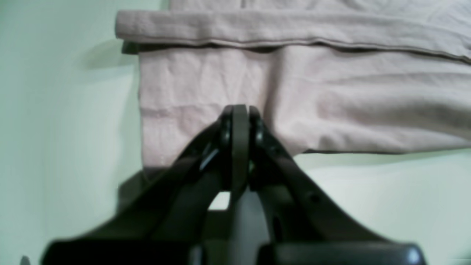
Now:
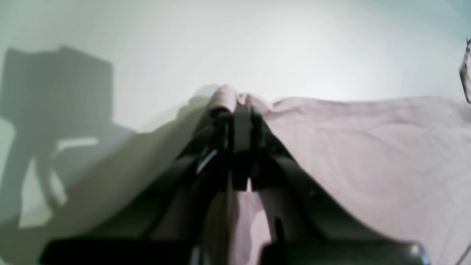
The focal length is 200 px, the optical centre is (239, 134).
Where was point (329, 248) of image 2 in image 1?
on the gripper
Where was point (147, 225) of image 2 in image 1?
on the gripper
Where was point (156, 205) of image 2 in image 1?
on the gripper
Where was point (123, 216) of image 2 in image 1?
on the gripper
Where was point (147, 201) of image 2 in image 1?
on the gripper
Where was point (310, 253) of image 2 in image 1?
on the gripper
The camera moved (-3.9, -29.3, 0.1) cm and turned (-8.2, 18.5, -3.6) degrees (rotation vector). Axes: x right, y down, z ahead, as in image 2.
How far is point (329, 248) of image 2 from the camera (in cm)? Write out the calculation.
In image 1: it moves with the camera, so can't triangulate
Depth by eye ≈ 4.0 cm
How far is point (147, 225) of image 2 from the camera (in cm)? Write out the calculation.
In image 1: it moves with the camera, so can't triangulate
Depth by eye ≈ 5.2 cm
